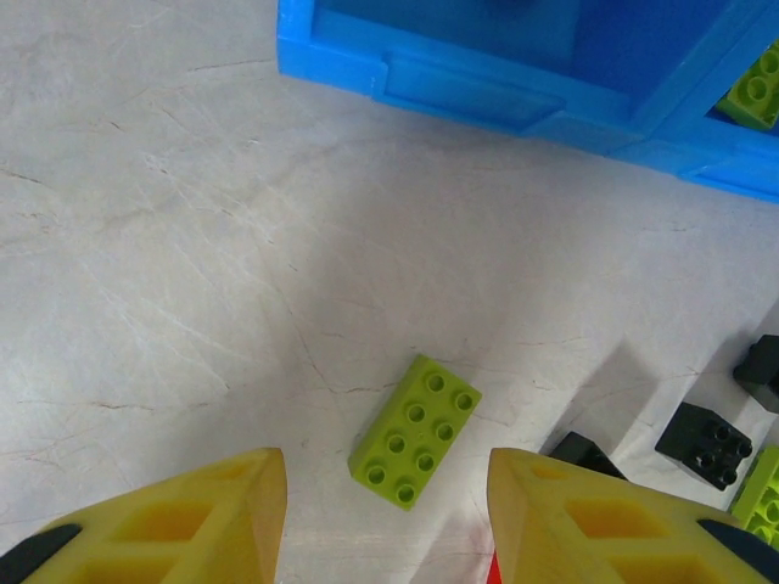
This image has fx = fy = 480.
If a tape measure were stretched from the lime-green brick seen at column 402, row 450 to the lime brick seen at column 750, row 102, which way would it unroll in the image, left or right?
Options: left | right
right
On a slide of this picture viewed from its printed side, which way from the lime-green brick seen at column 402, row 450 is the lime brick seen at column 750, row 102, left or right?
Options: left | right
right
